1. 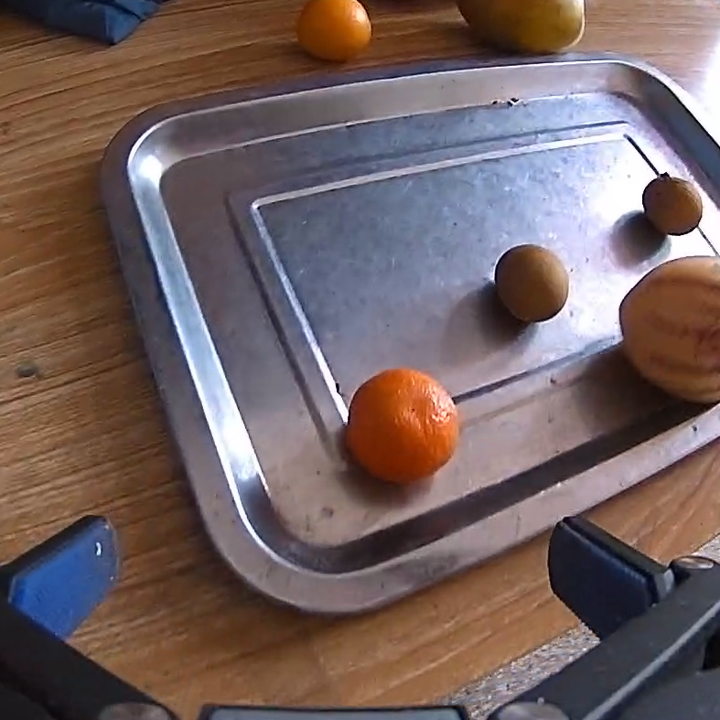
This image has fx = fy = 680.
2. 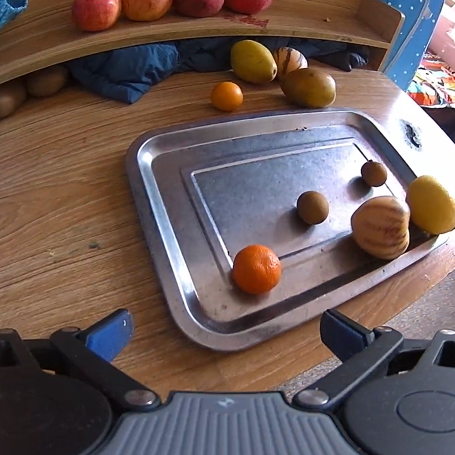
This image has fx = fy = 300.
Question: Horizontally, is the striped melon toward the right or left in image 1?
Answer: right

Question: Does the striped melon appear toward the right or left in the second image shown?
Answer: right

